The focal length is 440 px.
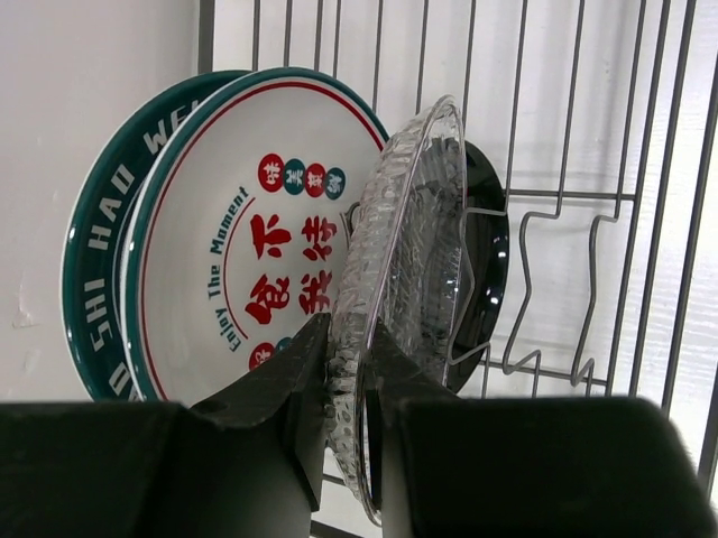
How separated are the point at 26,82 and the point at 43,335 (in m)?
0.176

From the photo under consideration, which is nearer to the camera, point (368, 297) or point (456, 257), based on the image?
point (368, 297)

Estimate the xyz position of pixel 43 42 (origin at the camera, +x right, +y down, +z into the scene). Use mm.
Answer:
(-216, -158, 294)

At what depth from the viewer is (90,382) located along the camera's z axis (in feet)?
0.539

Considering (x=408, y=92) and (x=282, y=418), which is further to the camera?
(x=408, y=92)

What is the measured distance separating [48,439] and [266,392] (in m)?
0.050

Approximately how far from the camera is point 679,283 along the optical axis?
0.845 feet

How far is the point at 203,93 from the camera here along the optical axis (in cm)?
18.5

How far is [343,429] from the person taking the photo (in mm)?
118

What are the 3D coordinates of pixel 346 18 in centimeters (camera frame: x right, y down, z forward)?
(-1.2, -18.5, 31.4)

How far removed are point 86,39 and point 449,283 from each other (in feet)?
1.047

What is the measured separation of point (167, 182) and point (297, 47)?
21.9 centimetres

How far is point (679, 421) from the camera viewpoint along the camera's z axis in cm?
26.4

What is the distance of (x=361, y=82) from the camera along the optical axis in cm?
31.3

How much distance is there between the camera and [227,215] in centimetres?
19.5

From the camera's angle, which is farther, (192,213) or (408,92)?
(408,92)

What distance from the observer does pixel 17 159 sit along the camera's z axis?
0.290 metres
